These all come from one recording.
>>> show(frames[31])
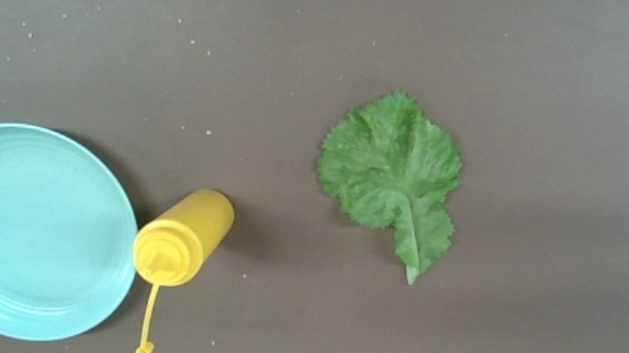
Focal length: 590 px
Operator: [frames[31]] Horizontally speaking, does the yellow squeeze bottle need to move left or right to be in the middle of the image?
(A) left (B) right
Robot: B
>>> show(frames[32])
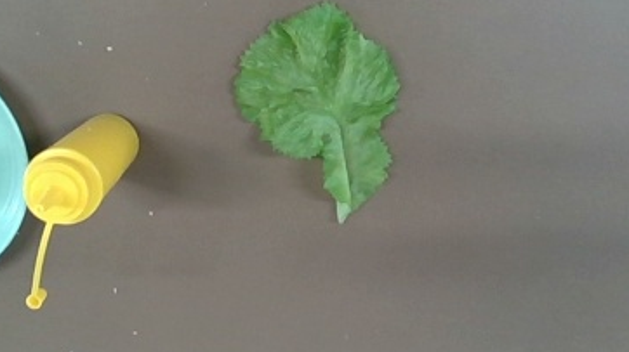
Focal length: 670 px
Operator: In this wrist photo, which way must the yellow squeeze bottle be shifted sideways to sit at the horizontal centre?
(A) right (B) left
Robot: A
